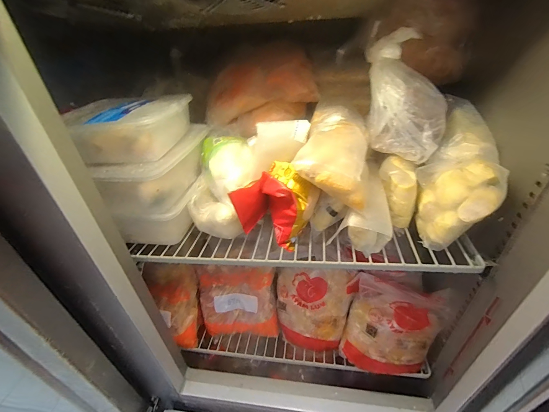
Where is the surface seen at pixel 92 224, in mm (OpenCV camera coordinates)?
(-217, 23, 323)

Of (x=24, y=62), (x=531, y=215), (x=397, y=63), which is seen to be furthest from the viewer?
(x=397, y=63)

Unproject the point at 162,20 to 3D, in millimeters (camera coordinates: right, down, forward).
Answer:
(-165, -273, 401)

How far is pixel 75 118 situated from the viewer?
39.2 centimetres

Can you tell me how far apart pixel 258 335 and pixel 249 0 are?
22.83 inches

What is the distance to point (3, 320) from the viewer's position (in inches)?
55.37

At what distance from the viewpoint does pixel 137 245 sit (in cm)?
43.7

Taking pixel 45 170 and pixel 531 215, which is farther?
pixel 531 215

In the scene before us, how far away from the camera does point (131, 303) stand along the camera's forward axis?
43.1cm

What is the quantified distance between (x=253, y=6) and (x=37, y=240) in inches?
15.49

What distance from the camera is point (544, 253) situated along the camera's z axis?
0.280 metres

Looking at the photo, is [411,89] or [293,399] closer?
[411,89]

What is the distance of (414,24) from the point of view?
16.29 inches

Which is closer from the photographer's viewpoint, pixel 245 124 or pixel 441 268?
pixel 441 268

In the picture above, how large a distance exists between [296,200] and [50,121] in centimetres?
27.9

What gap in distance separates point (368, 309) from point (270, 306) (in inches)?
7.46

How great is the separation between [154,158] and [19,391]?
1.725 metres

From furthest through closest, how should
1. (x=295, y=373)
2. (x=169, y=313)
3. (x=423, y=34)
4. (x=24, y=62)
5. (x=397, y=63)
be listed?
(x=295, y=373), (x=169, y=313), (x=423, y=34), (x=397, y=63), (x=24, y=62)

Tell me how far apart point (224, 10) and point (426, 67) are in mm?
319

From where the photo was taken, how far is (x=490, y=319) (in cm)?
35.8

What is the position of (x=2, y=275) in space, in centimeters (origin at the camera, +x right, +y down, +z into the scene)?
(-90.4, 23.1, 90.3)

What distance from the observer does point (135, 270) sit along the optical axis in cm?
41.3

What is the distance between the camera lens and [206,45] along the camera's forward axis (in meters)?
0.706
